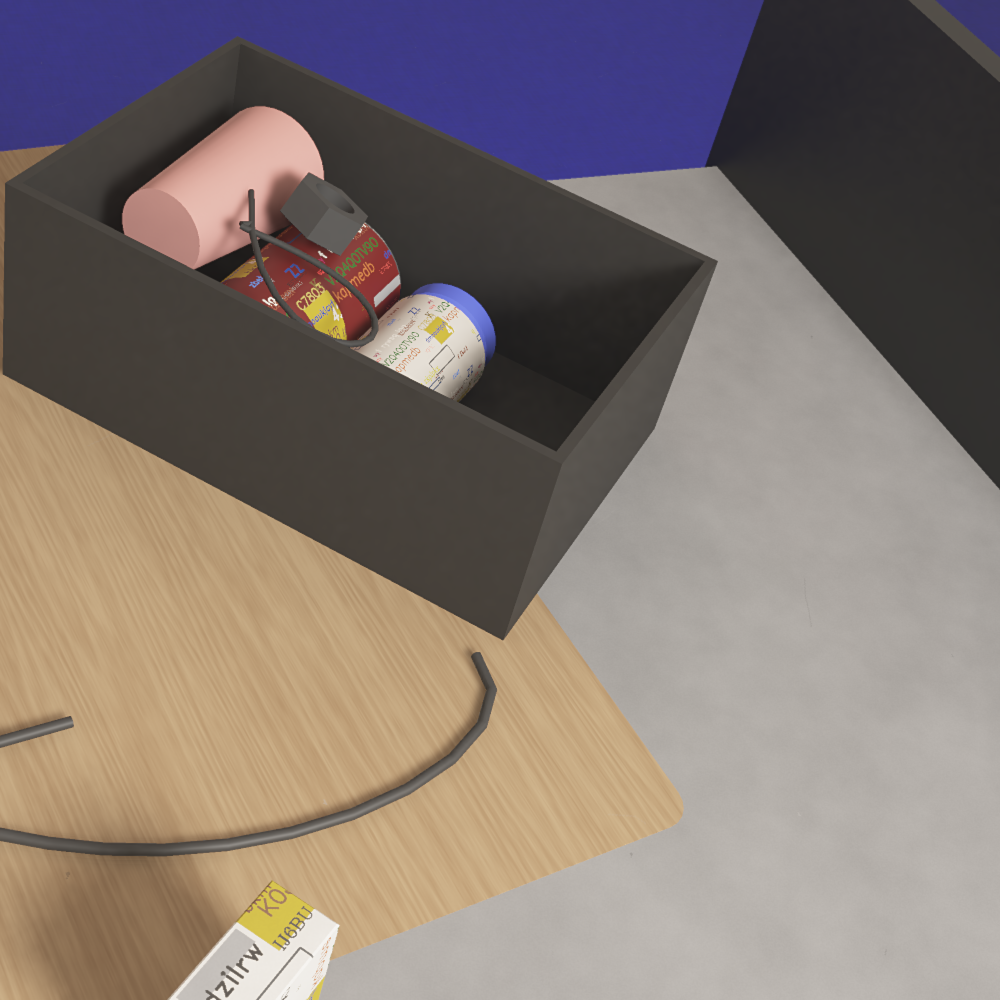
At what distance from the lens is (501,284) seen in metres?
0.928

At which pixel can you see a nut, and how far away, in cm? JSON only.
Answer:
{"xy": [324, 214], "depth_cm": 83.7}

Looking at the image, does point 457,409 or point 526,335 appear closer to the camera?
point 457,409

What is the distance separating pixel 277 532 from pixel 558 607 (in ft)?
0.479

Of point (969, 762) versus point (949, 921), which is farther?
point (969, 762)

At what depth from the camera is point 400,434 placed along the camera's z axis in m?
0.755

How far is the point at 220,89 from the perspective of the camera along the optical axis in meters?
0.919

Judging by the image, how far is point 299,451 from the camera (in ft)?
2.596

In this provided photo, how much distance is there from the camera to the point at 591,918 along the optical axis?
2.297 feet

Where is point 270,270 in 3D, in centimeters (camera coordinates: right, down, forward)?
(-11.8, -11.8, 84.6)

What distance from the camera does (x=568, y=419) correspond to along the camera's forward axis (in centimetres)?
92.9

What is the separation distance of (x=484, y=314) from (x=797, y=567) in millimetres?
218

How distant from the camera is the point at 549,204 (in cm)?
88.4

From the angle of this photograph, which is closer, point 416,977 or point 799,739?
point 416,977

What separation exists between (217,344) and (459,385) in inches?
5.75

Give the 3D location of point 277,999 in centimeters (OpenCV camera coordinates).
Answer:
(-7.6, 17.1, 56.1)

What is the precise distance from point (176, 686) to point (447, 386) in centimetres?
21.9

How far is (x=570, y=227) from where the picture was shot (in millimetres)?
886
